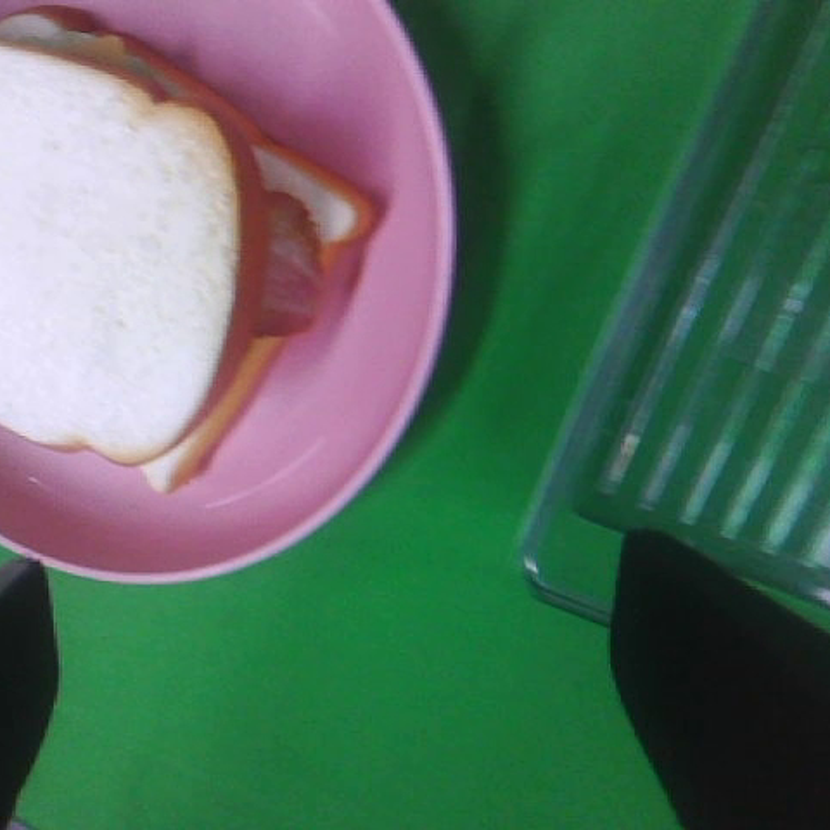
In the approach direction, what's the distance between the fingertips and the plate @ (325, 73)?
15.3 centimeters

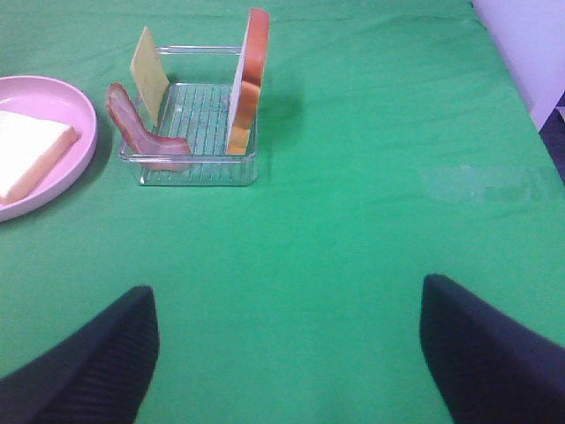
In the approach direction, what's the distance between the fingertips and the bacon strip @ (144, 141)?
35.7 centimeters

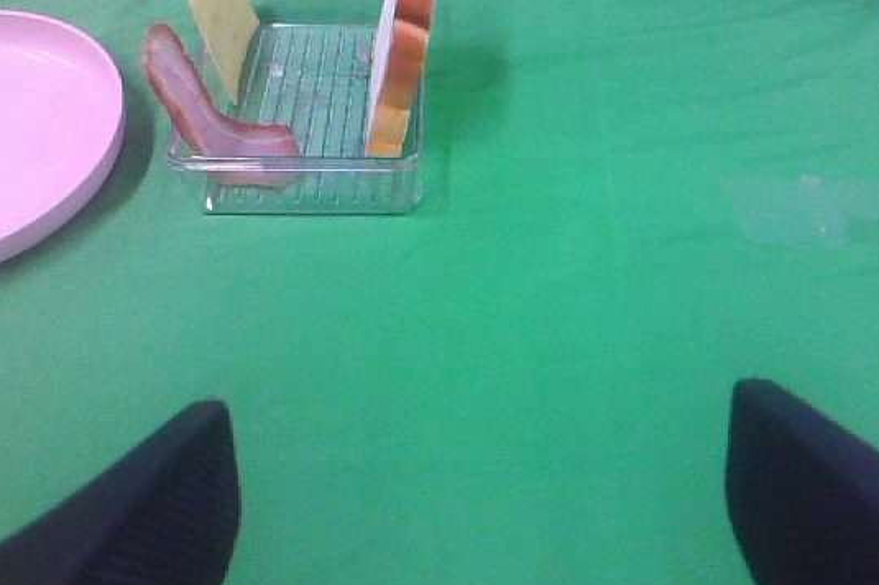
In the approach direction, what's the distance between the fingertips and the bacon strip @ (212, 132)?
35.7 centimeters

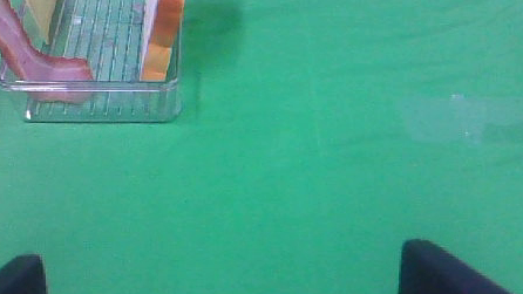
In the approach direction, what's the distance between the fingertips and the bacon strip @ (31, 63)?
35.7 centimeters

